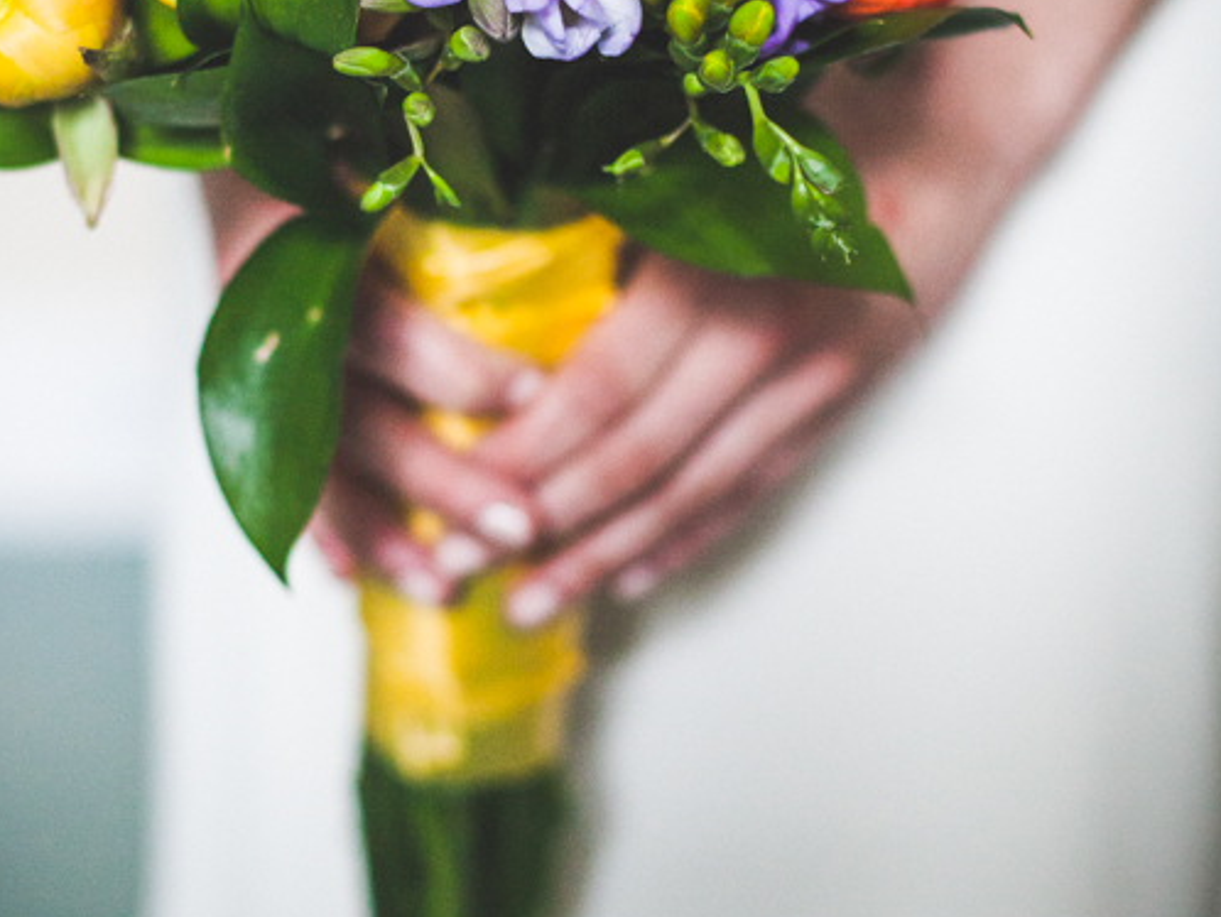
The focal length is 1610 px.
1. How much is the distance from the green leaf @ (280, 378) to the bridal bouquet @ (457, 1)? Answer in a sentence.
In the real scene, the green leaf @ (280, 378) and the bridal bouquet @ (457, 1) are separated by 8.0 cm, point to point.
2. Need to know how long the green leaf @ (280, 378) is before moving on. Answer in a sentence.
In real life, the green leaf @ (280, 378) is about 6.5 cm long.
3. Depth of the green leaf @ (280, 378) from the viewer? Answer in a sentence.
As far as I can tell, the green leaf @ (280, 378) is 29.8 cm from the camera.
